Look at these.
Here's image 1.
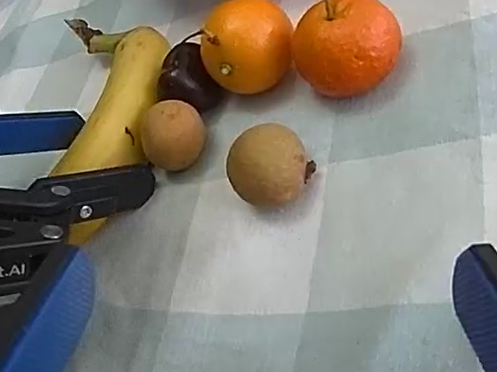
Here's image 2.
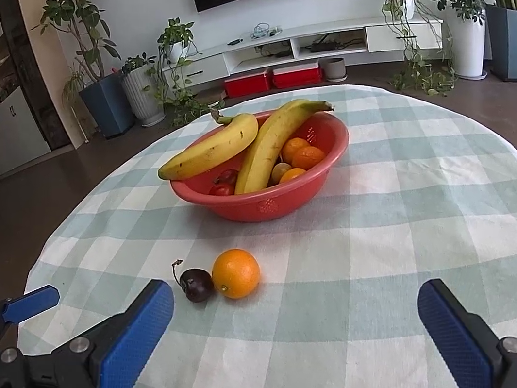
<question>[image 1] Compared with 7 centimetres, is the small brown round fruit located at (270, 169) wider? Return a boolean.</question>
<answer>False</answer>
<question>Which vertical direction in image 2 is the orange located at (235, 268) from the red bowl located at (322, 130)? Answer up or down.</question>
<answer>down</answer>
